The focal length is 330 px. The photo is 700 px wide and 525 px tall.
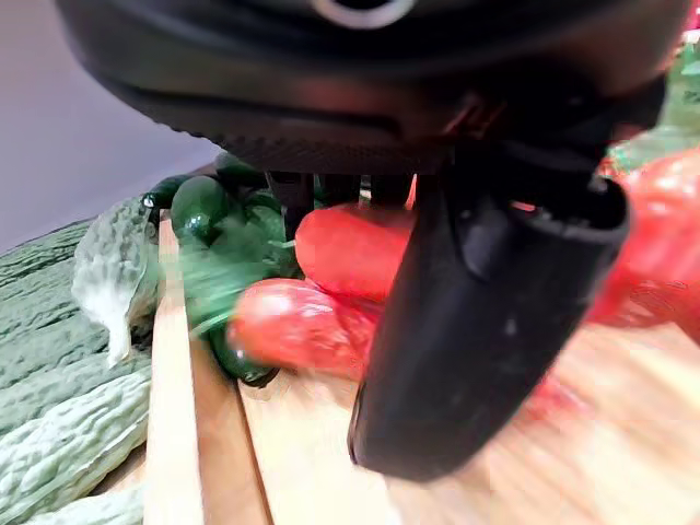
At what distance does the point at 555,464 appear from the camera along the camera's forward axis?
0.305 feet

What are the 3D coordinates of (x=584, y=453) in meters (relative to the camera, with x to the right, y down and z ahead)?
(0.061, 0.050, 0.093)

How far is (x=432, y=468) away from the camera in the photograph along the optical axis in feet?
0.27

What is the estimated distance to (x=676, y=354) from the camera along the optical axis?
0.350 feet

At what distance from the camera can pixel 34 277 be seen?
28.7 centimetres

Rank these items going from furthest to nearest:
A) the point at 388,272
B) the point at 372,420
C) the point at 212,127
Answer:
the point at 388,272 → the point at 372,420 → the point at 212,127

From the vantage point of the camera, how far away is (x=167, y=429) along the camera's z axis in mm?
106

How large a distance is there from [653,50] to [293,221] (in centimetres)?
11.1

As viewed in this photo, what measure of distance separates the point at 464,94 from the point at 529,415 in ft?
0.32

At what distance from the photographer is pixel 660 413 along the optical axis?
0.10 metres

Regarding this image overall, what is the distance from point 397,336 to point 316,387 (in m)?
0.08

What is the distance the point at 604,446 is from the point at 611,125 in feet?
0.29

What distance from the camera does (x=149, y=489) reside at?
3.56 inches

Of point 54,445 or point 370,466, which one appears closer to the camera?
point 370,466

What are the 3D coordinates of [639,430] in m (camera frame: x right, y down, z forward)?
(0.078, 0.044, 0.094)

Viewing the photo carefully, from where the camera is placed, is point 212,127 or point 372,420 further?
point 372,420

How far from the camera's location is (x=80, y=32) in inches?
1.71

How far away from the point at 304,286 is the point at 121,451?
10.0 centimetres

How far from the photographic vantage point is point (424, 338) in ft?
0.20

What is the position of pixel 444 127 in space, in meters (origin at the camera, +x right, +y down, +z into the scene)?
(0.012, -0.023, 0.052)

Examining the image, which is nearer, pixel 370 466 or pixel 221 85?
pixel 221 85

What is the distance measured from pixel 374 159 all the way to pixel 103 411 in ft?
0.49

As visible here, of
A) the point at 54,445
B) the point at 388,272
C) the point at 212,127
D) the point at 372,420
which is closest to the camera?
the point at 212,127
